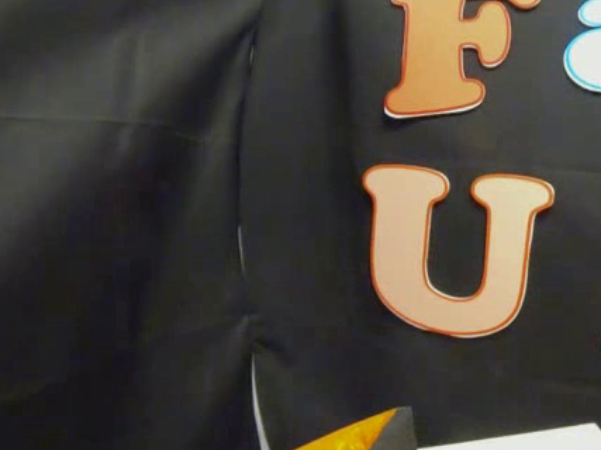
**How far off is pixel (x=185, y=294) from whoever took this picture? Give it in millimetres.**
857 millimetres

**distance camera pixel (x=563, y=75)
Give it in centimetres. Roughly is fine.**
60 centimetres

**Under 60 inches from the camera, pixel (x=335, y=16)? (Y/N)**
Y

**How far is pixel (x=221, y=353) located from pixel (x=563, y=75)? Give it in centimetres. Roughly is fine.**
88 centimetres

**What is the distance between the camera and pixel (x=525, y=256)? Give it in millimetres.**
629 millimetres

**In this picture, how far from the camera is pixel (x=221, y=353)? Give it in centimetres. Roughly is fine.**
91 centimetres

